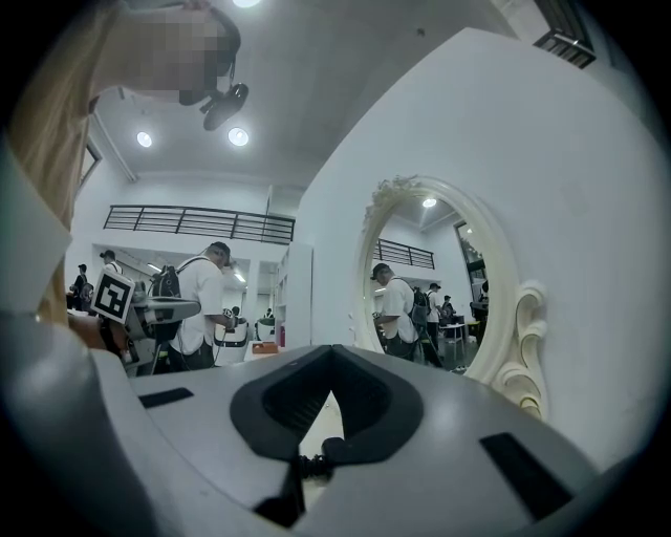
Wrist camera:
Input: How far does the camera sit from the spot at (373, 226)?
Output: 0.60 m
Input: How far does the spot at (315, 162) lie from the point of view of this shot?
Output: 4.23 m
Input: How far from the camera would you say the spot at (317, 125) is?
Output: 3.24 m
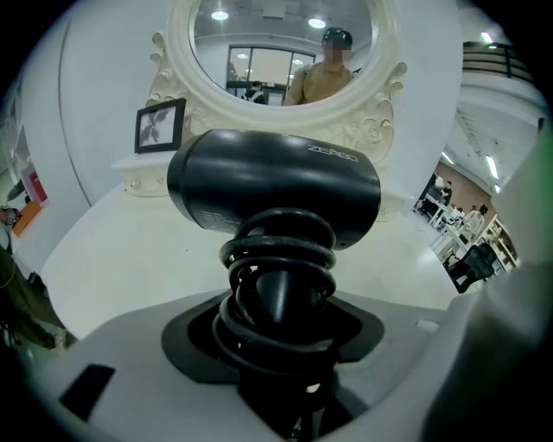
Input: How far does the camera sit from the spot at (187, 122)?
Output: 0.24 m
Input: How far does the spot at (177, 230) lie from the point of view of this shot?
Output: 0.20 m
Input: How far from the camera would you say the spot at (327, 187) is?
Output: 0.08 m
